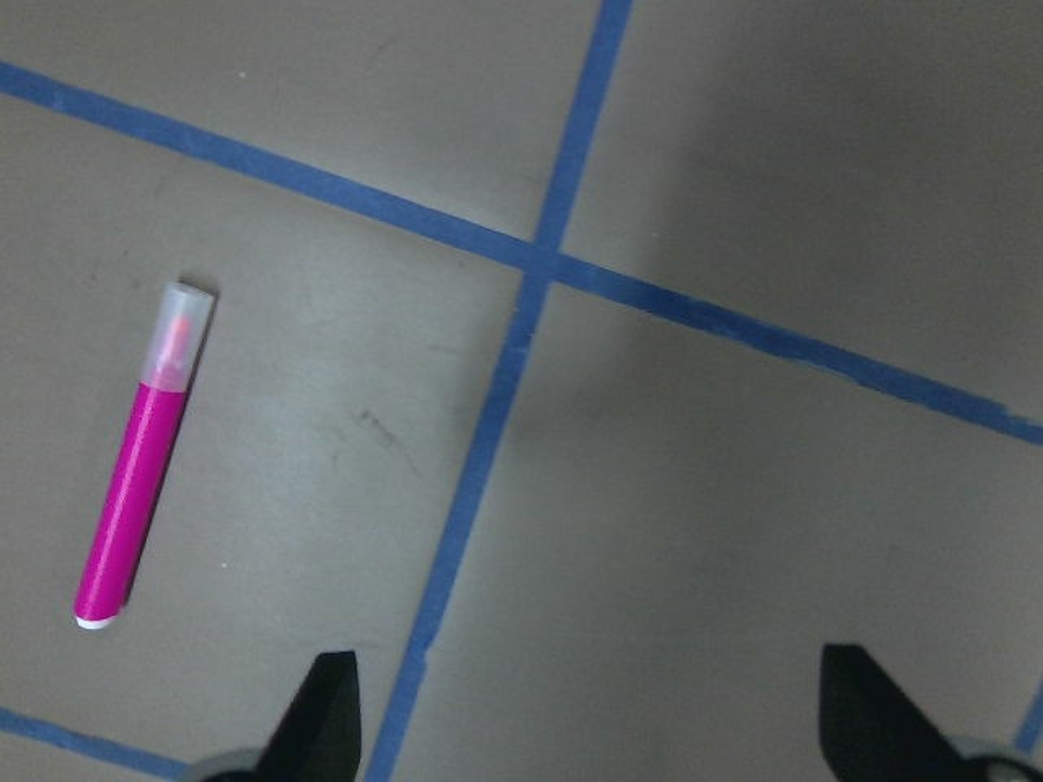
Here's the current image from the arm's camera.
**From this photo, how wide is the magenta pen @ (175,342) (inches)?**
0.7 inches.

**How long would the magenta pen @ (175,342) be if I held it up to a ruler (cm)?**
14.1 centimeters.

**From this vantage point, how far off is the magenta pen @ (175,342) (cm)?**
27.8 centimeters.

